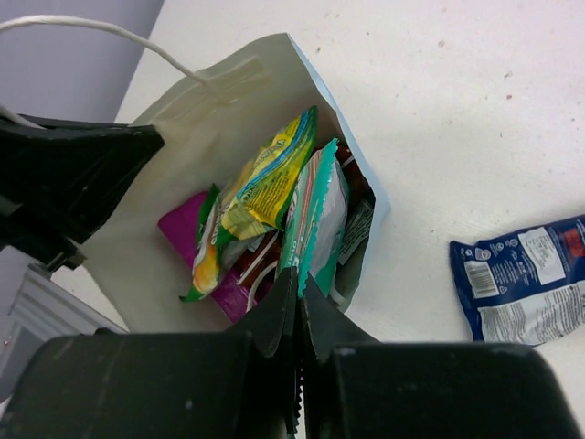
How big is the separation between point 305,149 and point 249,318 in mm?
159

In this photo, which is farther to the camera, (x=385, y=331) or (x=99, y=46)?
(x=99, y=46)

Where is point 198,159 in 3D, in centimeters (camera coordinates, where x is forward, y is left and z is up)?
(28.2, 7.9, 5.1)

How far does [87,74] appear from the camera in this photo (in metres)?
0.58

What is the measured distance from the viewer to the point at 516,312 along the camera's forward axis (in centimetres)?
35.9

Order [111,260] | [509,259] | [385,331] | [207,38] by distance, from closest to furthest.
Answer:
1. [111,260]
2. [509,259]
3. [385,331]
4. [207,38]

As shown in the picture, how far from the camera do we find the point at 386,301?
0.43 meters

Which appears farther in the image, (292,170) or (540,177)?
(540,177)

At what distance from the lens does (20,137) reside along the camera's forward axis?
0.538 feet

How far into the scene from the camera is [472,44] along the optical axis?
44.1cm

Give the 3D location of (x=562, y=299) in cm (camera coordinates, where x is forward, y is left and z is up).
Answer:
(34.9, -25.8, -7.3)

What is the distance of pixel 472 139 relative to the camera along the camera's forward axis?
42.7 centimetres

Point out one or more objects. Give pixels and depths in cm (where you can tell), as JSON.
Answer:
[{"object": "yellow-green packet", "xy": [265, 178], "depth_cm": 22.1}, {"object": "teal-green snack packet", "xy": [320, 215]}]

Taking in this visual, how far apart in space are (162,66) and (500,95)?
1.671 feet

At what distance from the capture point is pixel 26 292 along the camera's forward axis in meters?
0.61

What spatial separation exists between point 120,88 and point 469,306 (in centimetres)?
65.4

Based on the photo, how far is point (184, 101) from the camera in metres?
0.23

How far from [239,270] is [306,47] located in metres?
0.37
